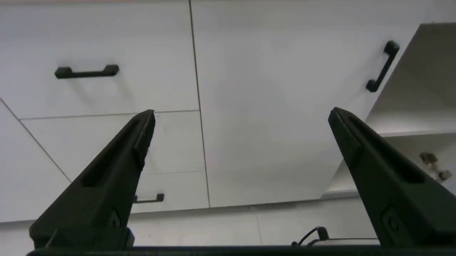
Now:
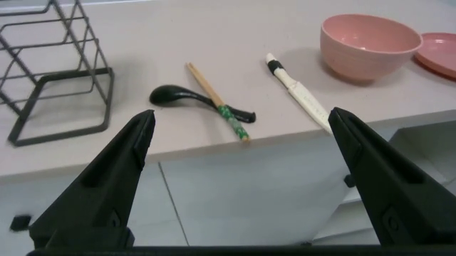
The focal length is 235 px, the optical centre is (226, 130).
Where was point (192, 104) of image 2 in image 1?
out of view
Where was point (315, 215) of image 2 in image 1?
[333, 140]
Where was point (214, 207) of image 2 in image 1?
[235, 94]
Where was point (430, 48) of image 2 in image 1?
out of view
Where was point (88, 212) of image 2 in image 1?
on the gripper
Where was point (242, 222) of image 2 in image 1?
[259, 130]
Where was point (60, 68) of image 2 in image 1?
out of view
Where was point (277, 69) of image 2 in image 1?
out of view
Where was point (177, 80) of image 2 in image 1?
out of view
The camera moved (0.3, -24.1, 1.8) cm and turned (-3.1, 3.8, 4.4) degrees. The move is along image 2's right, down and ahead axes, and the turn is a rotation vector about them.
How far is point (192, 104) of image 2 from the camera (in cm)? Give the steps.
Same point in image 1: out of view, so can't triangulate
Estimated depth ≈ 34.9 cm
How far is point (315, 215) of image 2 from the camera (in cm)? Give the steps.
Same point in image 1: (333, 140)
Lens distortion: small
With the camera's turn undone = (333, 140) rotated by (3.1, -3.8, -4.4) degrees = (315, 120)
Shift in y = 120 - 215 = -95 px
Pixels from centre = 120 - 130 = -10 px
Depth = (focal length × move down - pixels from centre × move ahead) / shift = (235 × (-24.1) - (-10) × 1.8) / (-95) = (-5663.5 - (-18)) / (-95) = -5645.5 / (-95) = 59.4 cm
